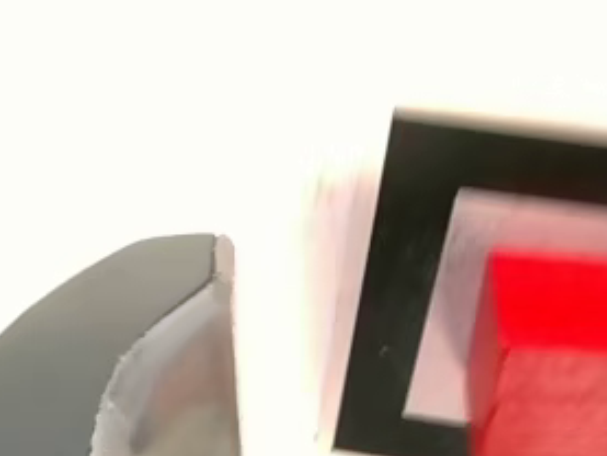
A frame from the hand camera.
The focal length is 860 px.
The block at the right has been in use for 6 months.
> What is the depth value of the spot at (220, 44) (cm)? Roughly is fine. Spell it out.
twenty centimetres
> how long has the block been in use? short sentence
The block has been in use for 6 months.
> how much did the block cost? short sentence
I can't tell the block's price from a photo.
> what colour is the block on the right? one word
Red
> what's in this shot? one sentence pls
A grey gripper finger is at the lower left, and a block sits within a black outline on a white surface at the right.
